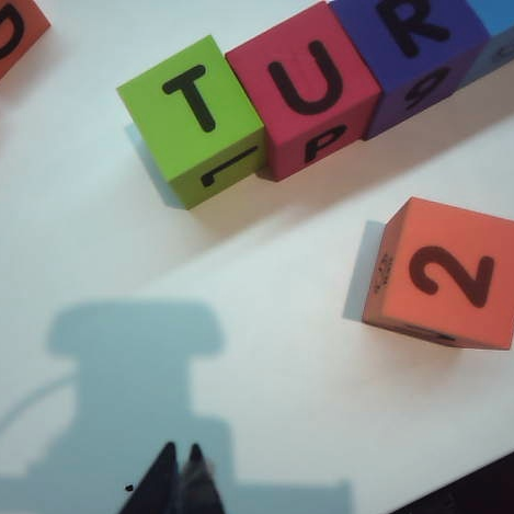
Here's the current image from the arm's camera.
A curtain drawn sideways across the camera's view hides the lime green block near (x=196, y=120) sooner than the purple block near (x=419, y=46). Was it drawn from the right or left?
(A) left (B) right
A

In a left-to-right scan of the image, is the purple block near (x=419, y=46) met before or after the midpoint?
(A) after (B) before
A

